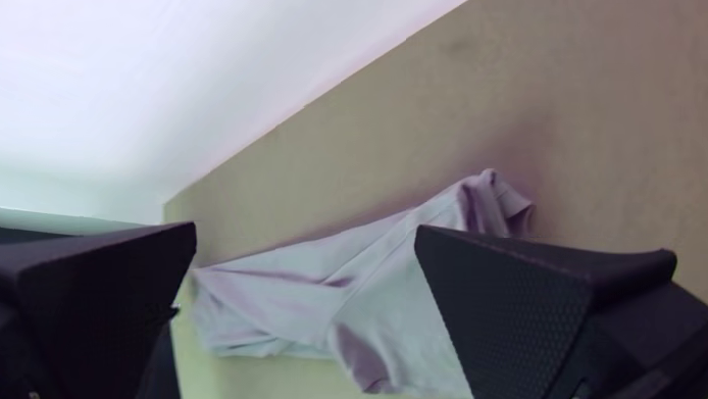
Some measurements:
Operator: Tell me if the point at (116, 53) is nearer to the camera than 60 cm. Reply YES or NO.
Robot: YES
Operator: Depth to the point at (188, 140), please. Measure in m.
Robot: About 0.549 m
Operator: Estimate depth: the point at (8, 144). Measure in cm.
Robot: About 41.6 cm
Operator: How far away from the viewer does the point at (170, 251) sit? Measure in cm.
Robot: About 8.5 cm
